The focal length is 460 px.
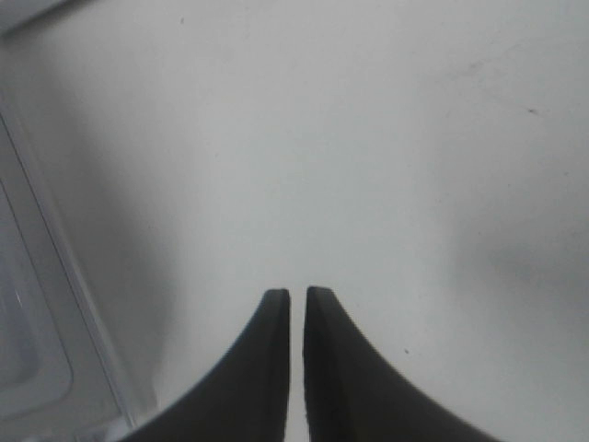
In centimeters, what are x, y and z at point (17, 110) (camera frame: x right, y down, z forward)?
(-22.1, -7.4, 37.2)

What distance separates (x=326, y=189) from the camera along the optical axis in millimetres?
240

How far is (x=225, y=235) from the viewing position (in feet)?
0.883

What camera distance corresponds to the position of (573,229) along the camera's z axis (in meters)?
0.187

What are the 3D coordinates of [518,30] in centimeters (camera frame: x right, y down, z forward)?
(9.7, -7.4, 20.1)

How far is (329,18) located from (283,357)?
198 mm

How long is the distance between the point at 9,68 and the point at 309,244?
0.306m

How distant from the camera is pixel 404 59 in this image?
0.734 ft

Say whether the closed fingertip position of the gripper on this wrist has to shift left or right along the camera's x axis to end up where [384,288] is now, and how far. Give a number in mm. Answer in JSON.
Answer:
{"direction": "right", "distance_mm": 43}

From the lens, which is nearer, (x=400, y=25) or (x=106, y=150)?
(x=400, y=25)

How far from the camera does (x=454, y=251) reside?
0.208 metres

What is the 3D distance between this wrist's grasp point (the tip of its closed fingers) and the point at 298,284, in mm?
125

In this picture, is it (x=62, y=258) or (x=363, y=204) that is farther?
(x=62, y=258)

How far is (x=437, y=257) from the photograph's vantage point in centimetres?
21.2

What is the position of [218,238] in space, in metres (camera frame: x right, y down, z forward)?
(-0.045, 0.021, 0.272)

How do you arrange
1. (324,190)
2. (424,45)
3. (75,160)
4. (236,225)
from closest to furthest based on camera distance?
(424,45) → (324,190) → (236,225) → (75,160)

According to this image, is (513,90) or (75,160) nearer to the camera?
(513,90)

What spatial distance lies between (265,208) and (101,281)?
140 millimetres

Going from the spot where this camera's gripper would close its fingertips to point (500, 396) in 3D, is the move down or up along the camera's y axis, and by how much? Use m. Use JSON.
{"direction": "down", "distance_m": 0.051}

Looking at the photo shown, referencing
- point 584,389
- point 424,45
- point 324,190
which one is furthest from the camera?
point 324,190

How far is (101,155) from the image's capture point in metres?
0.324

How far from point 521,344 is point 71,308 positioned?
0.282 meters

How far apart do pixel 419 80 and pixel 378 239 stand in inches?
3.10

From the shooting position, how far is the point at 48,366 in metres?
0.316

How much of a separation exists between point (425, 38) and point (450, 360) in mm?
149

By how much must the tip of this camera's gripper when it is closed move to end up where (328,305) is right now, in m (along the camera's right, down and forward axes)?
(0.007, -0.008, -0.015)

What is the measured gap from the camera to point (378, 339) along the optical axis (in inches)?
8.78
